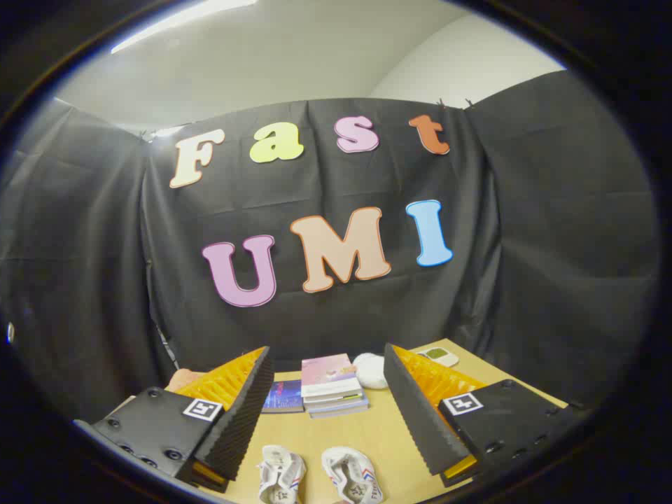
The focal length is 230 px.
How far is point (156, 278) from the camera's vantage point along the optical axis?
2.561 feet

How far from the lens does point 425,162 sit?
900 mm

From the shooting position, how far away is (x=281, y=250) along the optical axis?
0.836 m

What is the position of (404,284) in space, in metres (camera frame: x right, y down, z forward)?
(0.267, 0.144, 0.861)

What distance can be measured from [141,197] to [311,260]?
0.914 m

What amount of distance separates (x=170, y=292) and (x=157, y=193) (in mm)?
526

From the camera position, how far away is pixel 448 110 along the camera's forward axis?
887mm

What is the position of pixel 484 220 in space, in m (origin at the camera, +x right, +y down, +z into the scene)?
(0.664, -0.167, 0.872)

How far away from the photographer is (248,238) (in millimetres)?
828

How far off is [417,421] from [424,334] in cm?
89.9

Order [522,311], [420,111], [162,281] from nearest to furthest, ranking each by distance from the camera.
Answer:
[522,311], [162,281], [420,111]

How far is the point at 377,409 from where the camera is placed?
465 mm

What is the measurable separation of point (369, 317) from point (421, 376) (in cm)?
78.5

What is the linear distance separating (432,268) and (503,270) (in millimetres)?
363

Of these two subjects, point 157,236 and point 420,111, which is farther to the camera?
point 420,111

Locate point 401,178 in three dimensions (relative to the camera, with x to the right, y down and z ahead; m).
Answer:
(0.271, -0.352, 0.882)

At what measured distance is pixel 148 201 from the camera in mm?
783

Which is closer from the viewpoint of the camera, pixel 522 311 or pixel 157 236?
pixel 522 311

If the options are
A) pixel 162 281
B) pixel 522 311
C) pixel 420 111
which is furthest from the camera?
pixel 420 111

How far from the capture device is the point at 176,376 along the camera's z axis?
1.675 feet

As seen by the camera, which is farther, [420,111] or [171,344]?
[420,111]

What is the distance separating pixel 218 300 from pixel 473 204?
3.841 feet

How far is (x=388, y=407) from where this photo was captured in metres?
0.468
